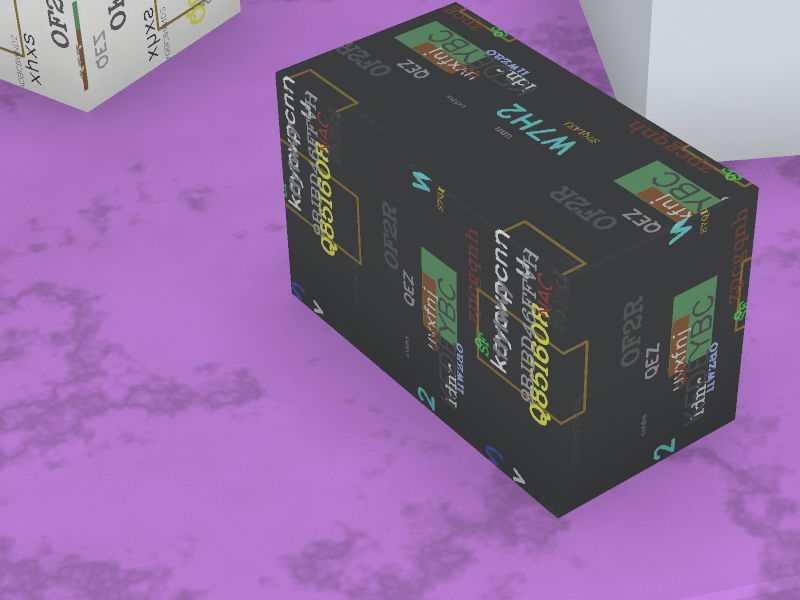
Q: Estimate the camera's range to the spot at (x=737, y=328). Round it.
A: 0.52 m
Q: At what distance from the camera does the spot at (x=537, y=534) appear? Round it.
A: 0.51 m
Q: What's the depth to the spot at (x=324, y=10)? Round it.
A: 0.73 m
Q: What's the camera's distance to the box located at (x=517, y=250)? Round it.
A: 0.47 m
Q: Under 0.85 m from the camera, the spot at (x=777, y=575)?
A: yes
